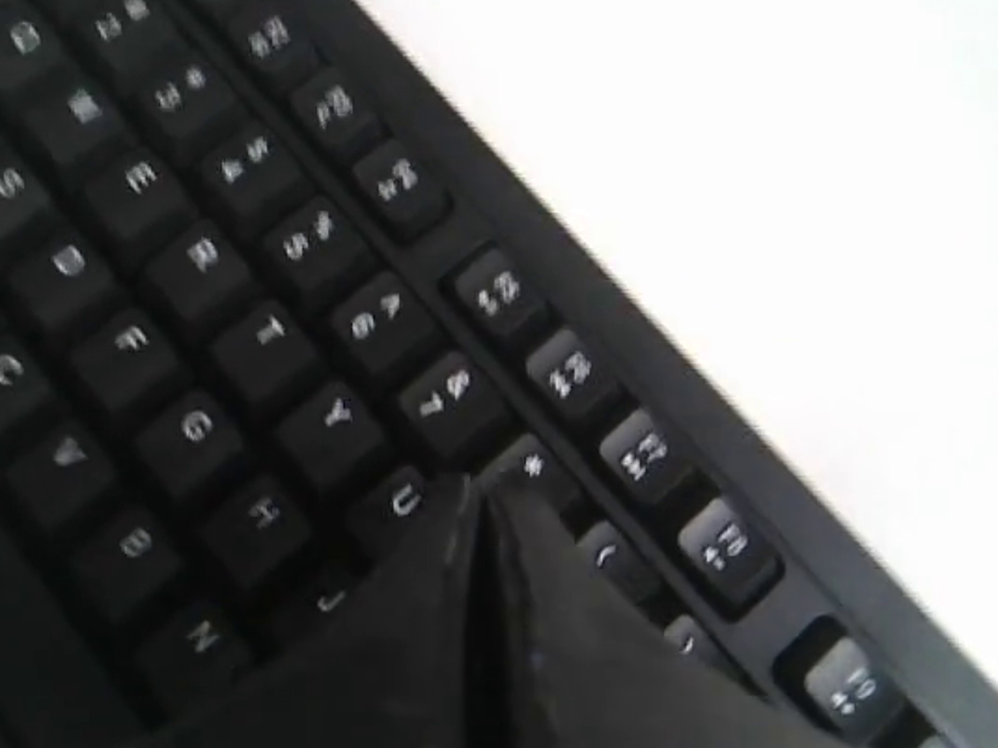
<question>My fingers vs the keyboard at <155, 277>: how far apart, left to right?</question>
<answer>Left: 5.6 cm.</answer>
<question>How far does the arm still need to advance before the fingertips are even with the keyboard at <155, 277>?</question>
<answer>About 5.5 cm.</answer>
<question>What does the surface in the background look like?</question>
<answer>It is a plain, bright white surface.</answer>
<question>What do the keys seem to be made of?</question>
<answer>They seem to be made of black plastic.</answer>
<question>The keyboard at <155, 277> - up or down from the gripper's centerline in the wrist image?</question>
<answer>Up.</answer>
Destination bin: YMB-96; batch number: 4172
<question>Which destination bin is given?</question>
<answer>YMB-96</answer>
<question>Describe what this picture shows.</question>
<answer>A black keyboard with white lettering lies at an angle on a white surface, with the dark, blurry fingers of a gripper over some of its keys.</answer>
